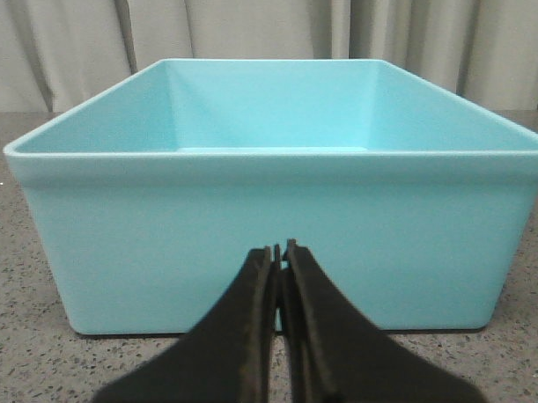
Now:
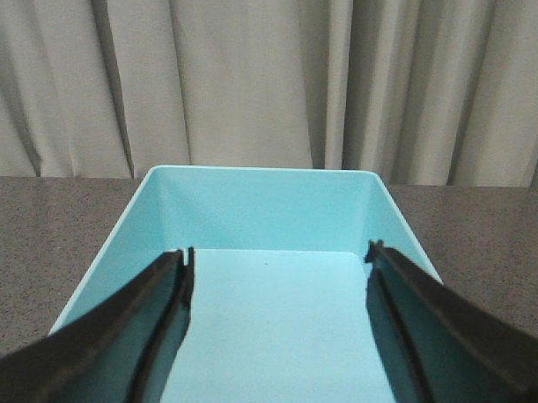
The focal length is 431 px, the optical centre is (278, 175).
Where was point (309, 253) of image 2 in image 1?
[319, 150]
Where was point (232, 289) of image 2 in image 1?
hidden
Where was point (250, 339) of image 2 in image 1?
hidden
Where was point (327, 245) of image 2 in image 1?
[337, 142]
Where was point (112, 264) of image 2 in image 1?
[125, 108]
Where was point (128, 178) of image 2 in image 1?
hidden
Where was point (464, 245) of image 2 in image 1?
hidden
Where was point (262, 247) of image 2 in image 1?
[273, 146]
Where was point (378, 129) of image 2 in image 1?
[384, 53]
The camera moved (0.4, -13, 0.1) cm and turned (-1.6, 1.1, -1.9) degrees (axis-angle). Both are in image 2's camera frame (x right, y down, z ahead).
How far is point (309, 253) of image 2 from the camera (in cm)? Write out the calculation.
Match in image 1: (319, 150)
Lens distortion: small
Corrected for the turn = (319, 150) rotated by (1.6, -1.1, 1.9) degrees = (312, 139)
Shift in y = 139 - 253 = -114 px
Pixels from centre = 139 - 175 = -36 px
Depth = (focal length × move down - pixels from centre × move ahead) / shift = (431 × (-13) - (-36) × 0.1) / (-114) = (-5603 - (-3.6)) / (-114) = -5599.4 / (-114) = 49.1 cm
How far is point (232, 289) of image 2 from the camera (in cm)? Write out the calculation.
Match in image 1: hidden, so can't triangulate
Depth ≈ 43.2 cm
